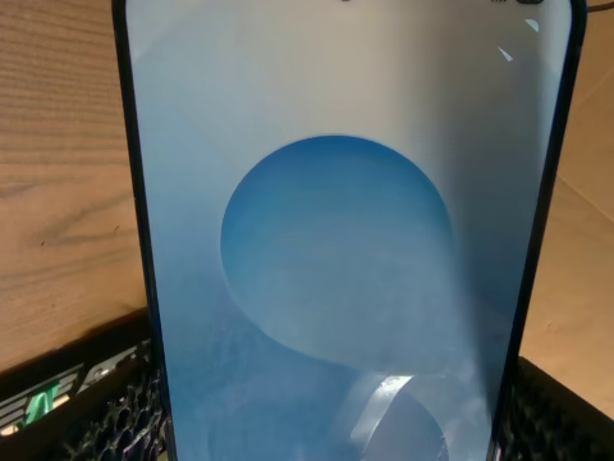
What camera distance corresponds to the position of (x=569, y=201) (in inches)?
27.94

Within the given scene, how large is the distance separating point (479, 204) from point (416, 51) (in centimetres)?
2.8

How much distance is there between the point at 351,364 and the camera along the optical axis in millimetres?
83

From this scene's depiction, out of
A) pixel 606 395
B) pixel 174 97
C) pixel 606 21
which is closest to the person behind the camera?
pixel 174 97

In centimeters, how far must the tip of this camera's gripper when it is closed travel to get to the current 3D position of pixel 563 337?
83.5

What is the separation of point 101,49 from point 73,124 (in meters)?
0.042

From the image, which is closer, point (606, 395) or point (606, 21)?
point (606, 21)

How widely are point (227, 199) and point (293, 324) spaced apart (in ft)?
0.089

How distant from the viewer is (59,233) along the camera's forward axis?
0.264 meters

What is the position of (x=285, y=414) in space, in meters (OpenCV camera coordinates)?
(-0.004, 0.039, 0.087)

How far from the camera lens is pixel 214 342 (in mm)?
83

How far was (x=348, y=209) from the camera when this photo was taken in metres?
0.072

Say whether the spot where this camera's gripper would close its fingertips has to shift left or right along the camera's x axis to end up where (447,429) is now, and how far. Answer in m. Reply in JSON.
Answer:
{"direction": "right", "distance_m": 0.024}

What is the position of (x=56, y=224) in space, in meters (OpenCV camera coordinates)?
(-0.148, -0.003, 0.257)

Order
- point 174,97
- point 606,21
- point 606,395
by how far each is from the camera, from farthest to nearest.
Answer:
point 606,395 → point 606,21 → point 174,97

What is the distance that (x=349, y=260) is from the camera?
76 mm

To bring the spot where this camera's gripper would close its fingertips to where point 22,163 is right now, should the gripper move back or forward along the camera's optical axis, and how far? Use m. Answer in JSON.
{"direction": "forward", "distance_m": 0.114}

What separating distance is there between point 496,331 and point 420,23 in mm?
57

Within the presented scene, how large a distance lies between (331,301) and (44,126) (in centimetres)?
18.8

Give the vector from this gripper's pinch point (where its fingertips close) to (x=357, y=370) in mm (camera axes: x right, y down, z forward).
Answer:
(4, -6, -12)

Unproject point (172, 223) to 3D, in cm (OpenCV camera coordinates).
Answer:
(-2.4, -0.1, 7.6)

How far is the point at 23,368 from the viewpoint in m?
0.341

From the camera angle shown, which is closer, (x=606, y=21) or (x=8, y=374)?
(x=8, y=374)

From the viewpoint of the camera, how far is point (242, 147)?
2.77 inches

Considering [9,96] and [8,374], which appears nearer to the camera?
[9,96]

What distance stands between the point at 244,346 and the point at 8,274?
242 mm

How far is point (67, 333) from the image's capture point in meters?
0.362
